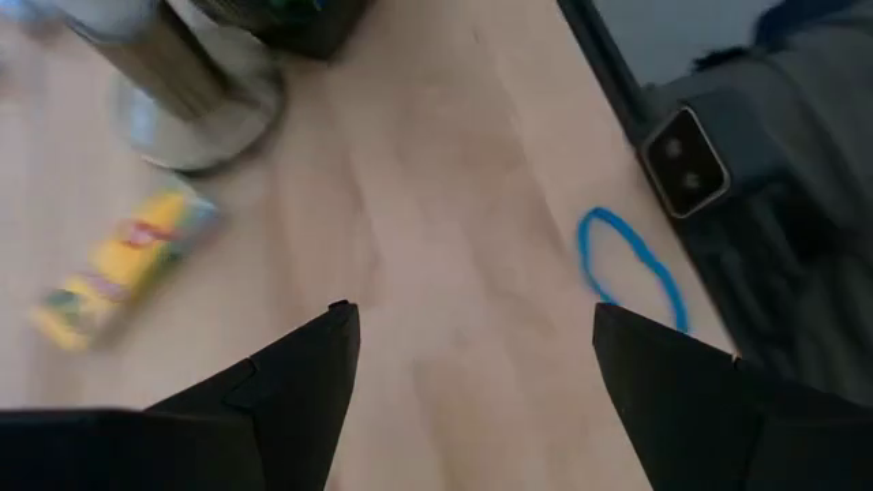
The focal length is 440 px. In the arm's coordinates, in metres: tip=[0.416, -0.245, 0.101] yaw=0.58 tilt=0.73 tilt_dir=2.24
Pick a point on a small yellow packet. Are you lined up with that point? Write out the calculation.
Small yellow packet: pixel (153, 239)
Where the gripper would land if lowered straight down: (482, 373)
Offset right in the image ≈ -0.163 m
Offset up in the image ≈ 0.065 m
Image right, in the arm's axes = (cos(yaw), sin(yaw)) = (cos(0.58), sin(0.58)) = (0.836, 0.548)
Image up, in the arm's axes = (-sin(yaw), cos(yaw)) = (-0.548, 0.836)
Move = offset right * image right + offset up * image up = -0.163 * (0.836, 0.548) + 0.065 * (-0.548, 0.836) = (-0.172, -0.035) m
Goal = tip + move = (0.416, -0.245) + (-0.172, -0.035) = (0.244, -0.280) m
Length of the move = sqrt((-0.172)^2 + (-0.035)^2) = 0.176 m
Lined up (within 0.02 m)? 0.176 >= 0.02, so no
